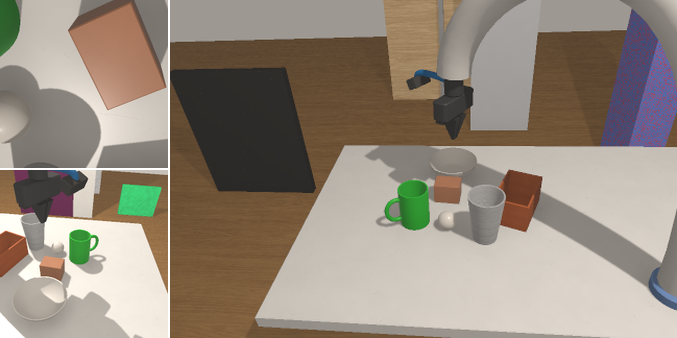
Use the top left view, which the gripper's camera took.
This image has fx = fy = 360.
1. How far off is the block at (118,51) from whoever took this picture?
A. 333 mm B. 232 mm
B.
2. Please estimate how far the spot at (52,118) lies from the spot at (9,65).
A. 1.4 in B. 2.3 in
B.
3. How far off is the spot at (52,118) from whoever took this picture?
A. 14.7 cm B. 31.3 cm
B.
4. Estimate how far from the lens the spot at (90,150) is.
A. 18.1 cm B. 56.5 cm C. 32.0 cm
C.
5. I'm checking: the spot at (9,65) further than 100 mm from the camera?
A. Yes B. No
A.
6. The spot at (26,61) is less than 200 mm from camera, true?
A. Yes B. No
B.
